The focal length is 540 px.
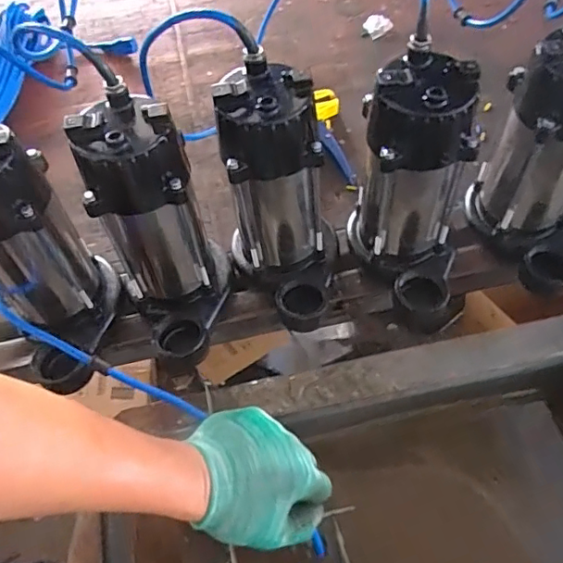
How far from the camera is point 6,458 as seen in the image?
0.290 m

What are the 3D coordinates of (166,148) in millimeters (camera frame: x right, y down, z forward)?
(-94, -109, 439)

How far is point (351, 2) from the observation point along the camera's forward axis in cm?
86.6

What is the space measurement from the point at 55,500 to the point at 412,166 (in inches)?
14.66

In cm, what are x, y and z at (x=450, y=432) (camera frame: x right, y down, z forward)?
(20.7, 18.6, 65.9)

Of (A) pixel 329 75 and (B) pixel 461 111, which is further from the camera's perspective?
(A) pixel 329 75

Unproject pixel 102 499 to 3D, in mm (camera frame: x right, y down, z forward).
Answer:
(-119, 145, 357)

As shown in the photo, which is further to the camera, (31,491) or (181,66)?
(181,66)

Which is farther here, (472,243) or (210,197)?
(210,197)

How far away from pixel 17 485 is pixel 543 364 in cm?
50.5

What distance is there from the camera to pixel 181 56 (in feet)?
2.720

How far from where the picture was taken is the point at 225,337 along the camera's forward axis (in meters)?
0.632

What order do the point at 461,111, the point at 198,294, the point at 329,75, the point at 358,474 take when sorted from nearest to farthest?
1. the point at 461,111
2. the point at 198,294
3. the point at 358,474
4. the point at 329,75

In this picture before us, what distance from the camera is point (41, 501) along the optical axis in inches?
12.73

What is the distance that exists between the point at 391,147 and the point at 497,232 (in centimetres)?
21.7

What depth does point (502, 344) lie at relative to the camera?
1.823 feet

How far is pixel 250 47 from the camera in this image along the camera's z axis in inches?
17.84

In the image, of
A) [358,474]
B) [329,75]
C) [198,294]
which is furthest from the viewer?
[329,75]

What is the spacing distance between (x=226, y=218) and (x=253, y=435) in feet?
1.026

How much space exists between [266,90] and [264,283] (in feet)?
0.737

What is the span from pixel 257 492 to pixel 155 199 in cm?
25.3

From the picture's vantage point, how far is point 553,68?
0.446 metres

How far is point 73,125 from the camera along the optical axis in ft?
1.412
